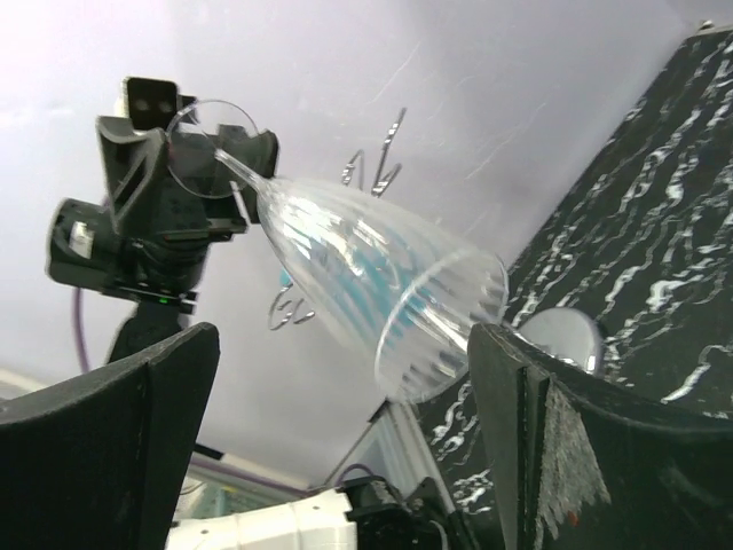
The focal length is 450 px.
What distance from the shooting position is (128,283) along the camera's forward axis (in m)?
0.377

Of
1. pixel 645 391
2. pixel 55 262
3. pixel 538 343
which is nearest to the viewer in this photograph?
pixel 55 262

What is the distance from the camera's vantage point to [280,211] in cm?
19.7

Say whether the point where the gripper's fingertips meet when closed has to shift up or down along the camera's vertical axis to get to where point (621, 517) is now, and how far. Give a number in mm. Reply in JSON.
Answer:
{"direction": "down", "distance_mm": 20}

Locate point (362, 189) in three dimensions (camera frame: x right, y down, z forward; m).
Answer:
(-0.007, -0.135, 0.682)

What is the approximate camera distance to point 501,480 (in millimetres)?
117

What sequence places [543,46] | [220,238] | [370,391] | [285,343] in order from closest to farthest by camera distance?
[220,238] < [543,46] < [285,343] < [370,391]

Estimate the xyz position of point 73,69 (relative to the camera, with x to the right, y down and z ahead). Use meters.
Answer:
(-0.376, -0.269, 0.570)

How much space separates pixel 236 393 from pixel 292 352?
0.127 meters

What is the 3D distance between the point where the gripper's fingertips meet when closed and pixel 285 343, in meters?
0.632

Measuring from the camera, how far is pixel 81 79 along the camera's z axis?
1.889 ft

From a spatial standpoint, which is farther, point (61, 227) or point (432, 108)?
point (432, 108)

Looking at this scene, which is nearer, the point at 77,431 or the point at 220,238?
the point at 77,431

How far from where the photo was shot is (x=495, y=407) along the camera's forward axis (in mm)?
121

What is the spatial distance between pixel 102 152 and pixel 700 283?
1.805 feet

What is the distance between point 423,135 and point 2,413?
655 millimetres

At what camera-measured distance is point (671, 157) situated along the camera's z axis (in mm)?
565

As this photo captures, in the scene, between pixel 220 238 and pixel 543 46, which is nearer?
pixel 220 238

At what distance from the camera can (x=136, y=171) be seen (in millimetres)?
290

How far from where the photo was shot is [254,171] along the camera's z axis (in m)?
0.296

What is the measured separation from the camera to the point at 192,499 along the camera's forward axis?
0.824 meters

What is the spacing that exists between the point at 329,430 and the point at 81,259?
1.963ft

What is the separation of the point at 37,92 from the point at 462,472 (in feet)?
2.443

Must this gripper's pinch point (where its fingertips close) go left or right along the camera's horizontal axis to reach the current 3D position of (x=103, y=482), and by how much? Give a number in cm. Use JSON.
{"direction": "left", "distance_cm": 3.9}

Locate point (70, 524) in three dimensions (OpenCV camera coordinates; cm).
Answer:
(-4.8, 4.0, 7.2)

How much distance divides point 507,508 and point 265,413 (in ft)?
2.482

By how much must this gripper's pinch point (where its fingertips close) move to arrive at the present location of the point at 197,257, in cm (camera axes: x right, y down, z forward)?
(-13.3, -3.5, 22.5)
